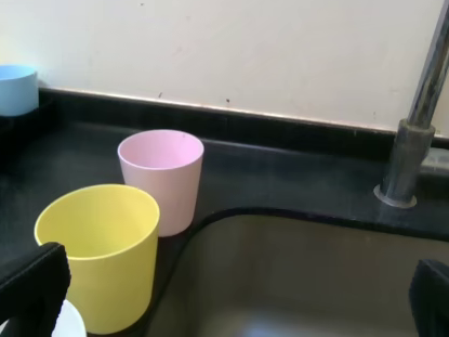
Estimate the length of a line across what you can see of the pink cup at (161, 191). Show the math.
True size ≈ 9.8 cm
Edges: (161, 130), (161, 235)
Apparent size = 235 - 130 = 105 px
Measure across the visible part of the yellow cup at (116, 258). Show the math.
True size ≈ 9.8 cm
Edges: (79, 189), (144, 311)
Apparent size = √((144 - 79)² + (311 - 189)²) = 138 px
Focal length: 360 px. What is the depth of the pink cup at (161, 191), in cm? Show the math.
Depth = focal length · true size / apparent size = 360 · 9.8 / 105 = 33.6 cm
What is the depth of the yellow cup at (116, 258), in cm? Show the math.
Depth = focal length · true size / apparent size = 360 · 9.8 / 138 = 25.6 cm
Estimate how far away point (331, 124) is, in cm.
48.4
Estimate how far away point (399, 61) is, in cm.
44.1
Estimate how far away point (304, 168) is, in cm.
45.7
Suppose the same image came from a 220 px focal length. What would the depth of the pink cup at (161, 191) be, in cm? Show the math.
Depth = focal length · true size / apparent size = 220 · 9.8 / 105 = 20.5 cm
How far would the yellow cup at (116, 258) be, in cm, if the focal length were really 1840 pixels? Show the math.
Depth = focal length · true size / apparent size = 1840 · 9.8 / 138 = 130.7 cm
